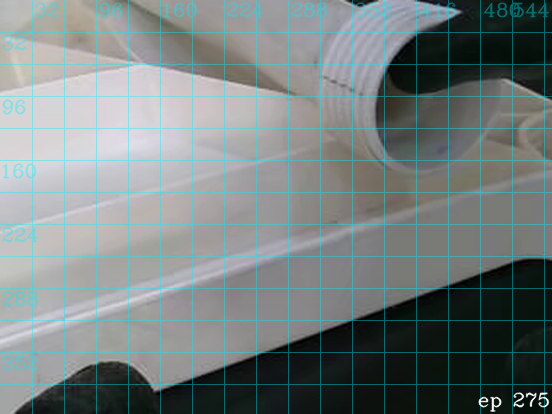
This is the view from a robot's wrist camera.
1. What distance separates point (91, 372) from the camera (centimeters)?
About 9.1 centimetres from the camera.
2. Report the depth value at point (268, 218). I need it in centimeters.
Its depth is about 21.8 centimetres.
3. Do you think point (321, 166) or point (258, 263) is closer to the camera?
Point (258, 263) is in front.
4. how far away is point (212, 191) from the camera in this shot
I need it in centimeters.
Close to 20.6 centimetres.
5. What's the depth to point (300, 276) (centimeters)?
Its depth is about 19.3 centimetres.
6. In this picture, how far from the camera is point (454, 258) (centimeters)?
I'd estimate 21.3 centimetres.
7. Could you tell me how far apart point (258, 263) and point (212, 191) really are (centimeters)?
It's about 3.2 centimetres.
